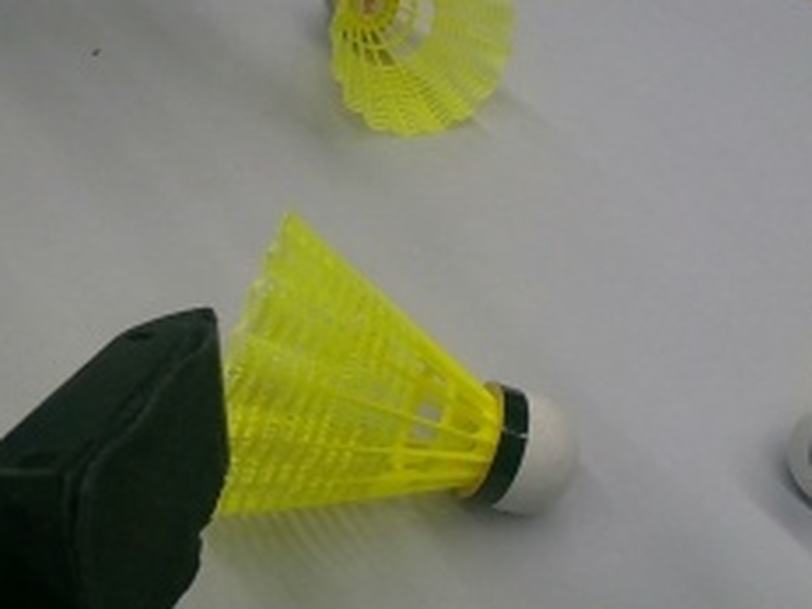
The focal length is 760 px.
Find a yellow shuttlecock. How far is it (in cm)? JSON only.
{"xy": [421, 8], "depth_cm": 27.4}
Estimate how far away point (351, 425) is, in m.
0.142
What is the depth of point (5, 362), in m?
0.177
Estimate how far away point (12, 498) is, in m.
0.060
